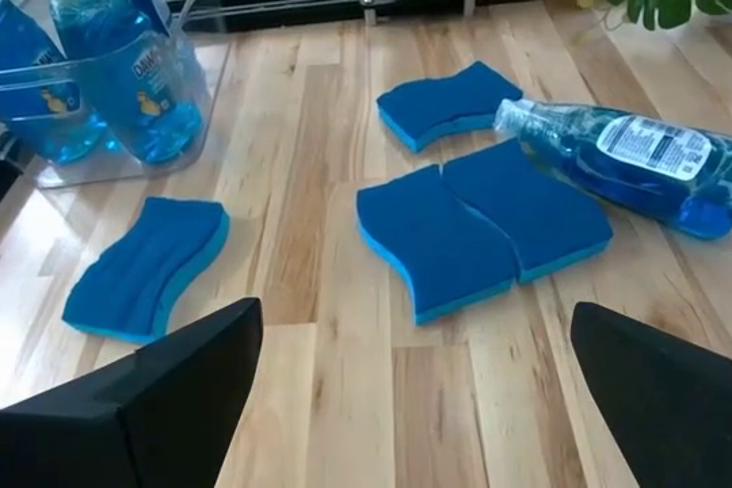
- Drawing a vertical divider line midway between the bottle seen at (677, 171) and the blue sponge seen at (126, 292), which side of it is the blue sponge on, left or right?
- Left.
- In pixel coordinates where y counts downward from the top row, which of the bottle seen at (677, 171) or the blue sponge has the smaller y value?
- The bottle.
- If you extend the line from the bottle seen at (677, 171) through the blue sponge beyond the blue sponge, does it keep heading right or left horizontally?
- Left.
